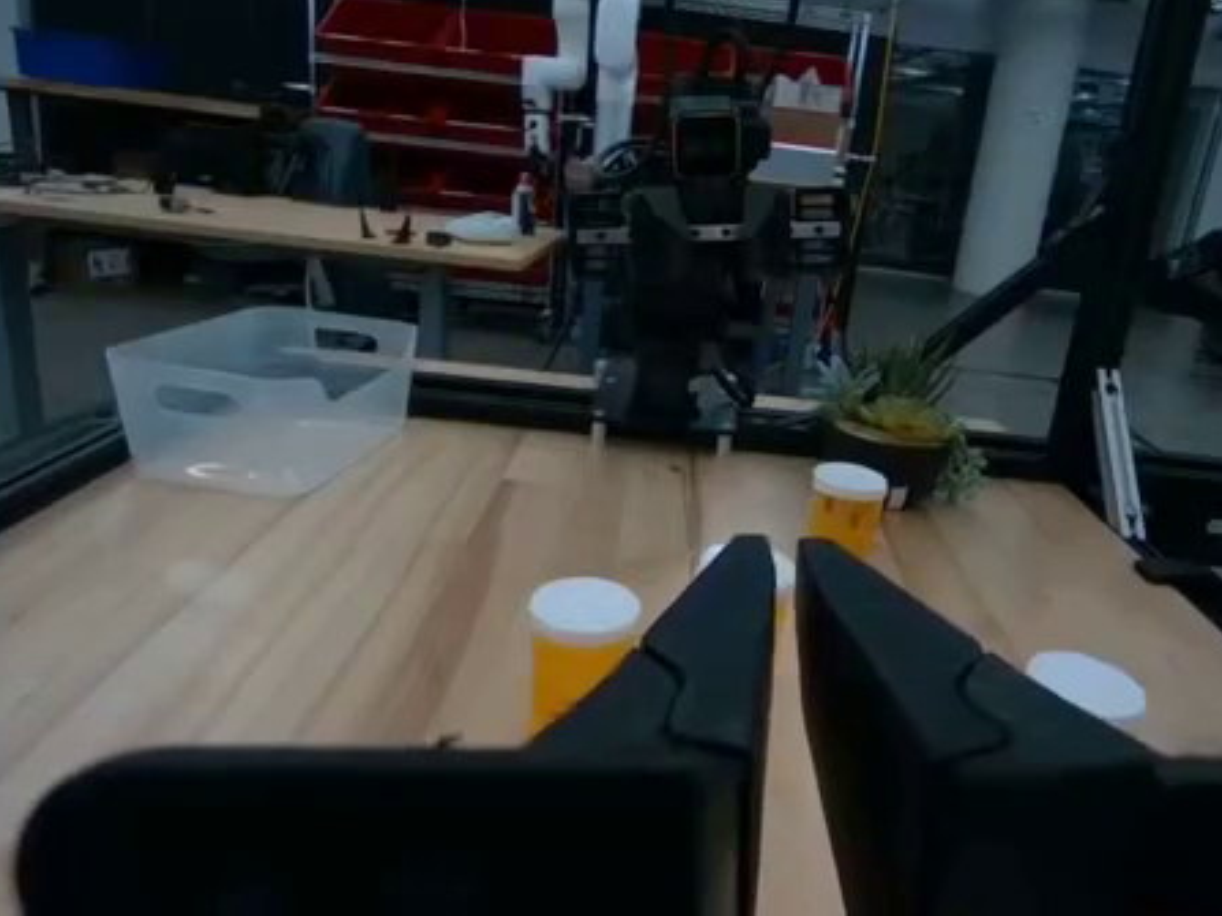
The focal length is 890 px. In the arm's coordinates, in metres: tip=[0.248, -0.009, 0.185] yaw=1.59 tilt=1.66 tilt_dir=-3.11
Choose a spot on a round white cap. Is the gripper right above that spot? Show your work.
Round white cap: pixel (583, 611)
Where the gripper would land: below the image
Offset right in the image ≈ -0.050 m
Offset up in the image ≈ 0.230 m
Image right, in the arm's axes = (cos(yaw), sin(yaw)) = (cos(1.59), sin(1.59)) = (-0.019, 1.000)
Image up, in the arm's axes = (-sin(yaw), cos(yaw)) = (-1.000, -0.019)
Move = offset right × image right + offset up × image up = -0.050 × (-0.019, 1.000) + 0.230 × (-1.000, -0.019) = (-0.229, -0.054) m
New position = tip + move = (0.248, -0.009) + (-0.229, -0.054) = (0.019, -0.063) m
Length of the move = √((-0.229)² + (-0.054)²) = 0.235 m
Lined up (within 0.02 m)? 0.235 ≥ 0.02, so no
